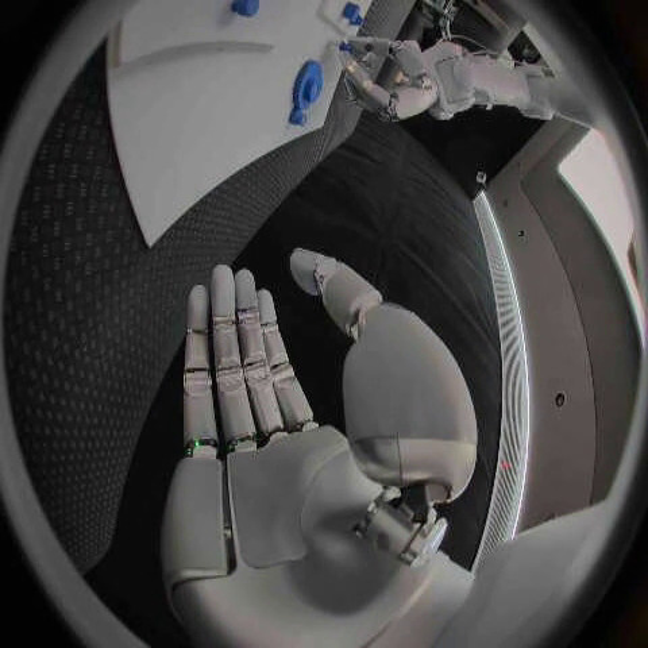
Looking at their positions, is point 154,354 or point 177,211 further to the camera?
point 154,354

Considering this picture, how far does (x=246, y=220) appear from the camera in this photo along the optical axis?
0.271 m

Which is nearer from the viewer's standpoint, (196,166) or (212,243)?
(196,166)

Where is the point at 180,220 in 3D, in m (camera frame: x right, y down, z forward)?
(-0.137, -0.081, 0.139)

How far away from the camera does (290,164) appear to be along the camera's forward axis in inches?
12.04

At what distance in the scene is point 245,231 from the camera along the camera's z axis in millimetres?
284

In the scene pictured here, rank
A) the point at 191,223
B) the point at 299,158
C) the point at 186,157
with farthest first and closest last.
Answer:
the point at 299,158
the point at 191,223
the point at 186,157

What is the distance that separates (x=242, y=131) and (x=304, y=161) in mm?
260

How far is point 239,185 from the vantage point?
0.664ft

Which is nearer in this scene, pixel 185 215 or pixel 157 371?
pixel 185 215

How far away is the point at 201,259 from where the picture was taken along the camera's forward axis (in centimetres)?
20.6

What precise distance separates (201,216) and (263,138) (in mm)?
111

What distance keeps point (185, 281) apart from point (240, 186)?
0.402ft

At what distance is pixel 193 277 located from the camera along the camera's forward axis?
0.204 meters

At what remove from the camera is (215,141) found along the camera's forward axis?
0.389 feet

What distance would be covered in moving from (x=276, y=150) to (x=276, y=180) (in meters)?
0.060

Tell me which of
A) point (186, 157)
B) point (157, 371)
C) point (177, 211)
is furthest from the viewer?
point (157, 371)

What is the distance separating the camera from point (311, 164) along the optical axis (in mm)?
403

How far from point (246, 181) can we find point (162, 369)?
0.244m

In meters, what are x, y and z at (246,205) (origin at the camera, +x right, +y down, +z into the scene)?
(-0.111, -0.144, 0.247)

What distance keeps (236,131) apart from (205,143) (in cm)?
4.2

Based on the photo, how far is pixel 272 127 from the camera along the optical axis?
0.180m

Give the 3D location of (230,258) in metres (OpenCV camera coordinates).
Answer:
(-0.150, -0.088, 0.281)
